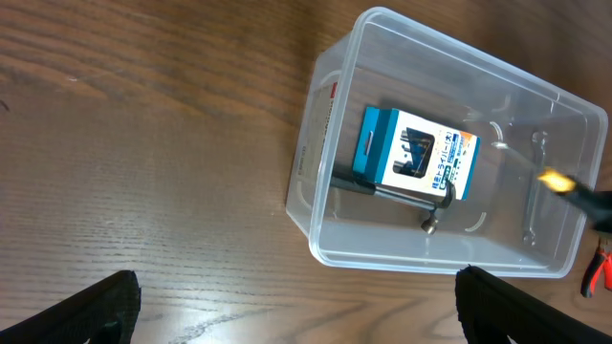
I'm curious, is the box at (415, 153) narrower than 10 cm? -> Yes.
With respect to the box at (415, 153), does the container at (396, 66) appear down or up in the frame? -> up
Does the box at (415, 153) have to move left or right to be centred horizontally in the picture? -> left
